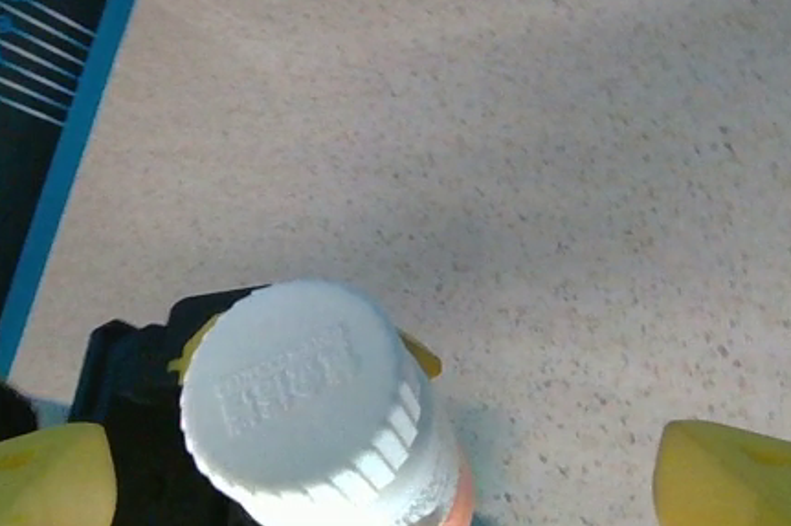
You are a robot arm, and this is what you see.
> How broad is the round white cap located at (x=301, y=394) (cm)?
4.3
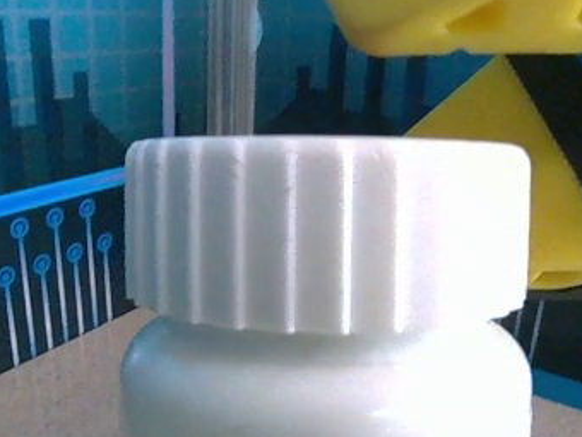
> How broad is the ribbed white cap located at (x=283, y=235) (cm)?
1.5
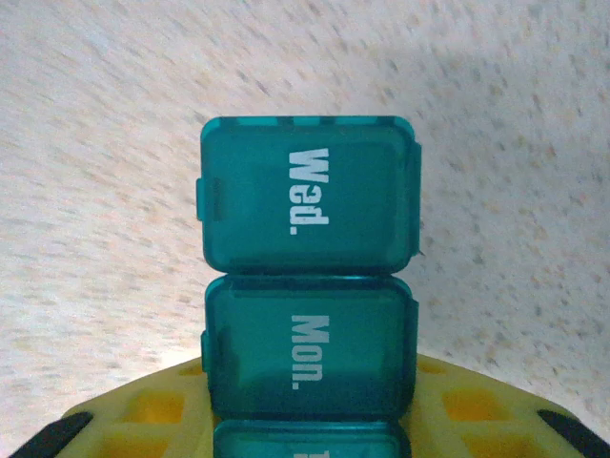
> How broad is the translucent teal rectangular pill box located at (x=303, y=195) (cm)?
2.8
